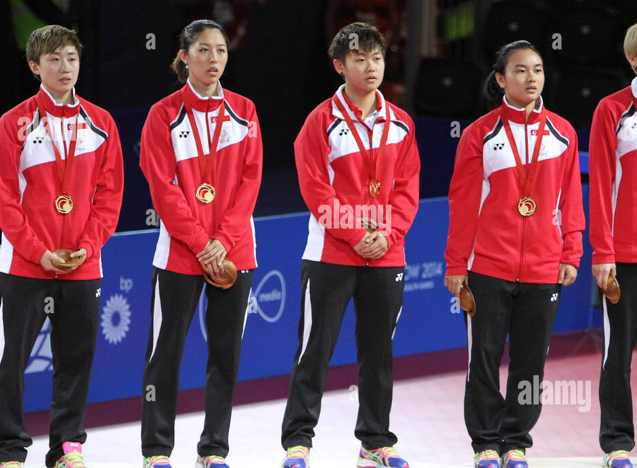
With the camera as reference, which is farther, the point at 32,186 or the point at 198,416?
the point at 198,416

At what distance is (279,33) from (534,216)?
17931 mm

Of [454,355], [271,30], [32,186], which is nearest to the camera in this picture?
[32,186]

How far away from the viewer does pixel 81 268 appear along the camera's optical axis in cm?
1228

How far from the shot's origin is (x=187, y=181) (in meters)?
12.5

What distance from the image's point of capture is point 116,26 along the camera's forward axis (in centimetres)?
2784

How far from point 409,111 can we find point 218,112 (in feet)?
47.6

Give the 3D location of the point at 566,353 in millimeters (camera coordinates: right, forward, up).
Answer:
(1812, 20396, -871)

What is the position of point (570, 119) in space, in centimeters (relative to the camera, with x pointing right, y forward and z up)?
(223, 2474, 101)

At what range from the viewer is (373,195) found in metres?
12.7

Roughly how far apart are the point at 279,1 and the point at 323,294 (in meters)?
17.7

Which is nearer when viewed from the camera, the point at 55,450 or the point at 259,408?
the point at 55,450

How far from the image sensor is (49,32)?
12279 mm

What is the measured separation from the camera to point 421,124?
25.2m

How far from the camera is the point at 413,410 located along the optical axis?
59.1 feet

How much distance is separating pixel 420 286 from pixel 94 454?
482 cm

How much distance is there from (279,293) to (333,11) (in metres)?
9.72

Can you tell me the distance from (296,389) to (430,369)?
699 centimetres

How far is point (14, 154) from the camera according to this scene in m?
12.2

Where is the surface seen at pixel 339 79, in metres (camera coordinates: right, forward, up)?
(0.23, 30.78, 1.70)

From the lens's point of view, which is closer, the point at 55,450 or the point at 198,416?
the point at 55,450

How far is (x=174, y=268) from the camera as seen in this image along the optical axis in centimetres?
1240

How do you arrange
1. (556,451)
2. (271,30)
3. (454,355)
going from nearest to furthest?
(556,451) < (454,355) < (271,30)
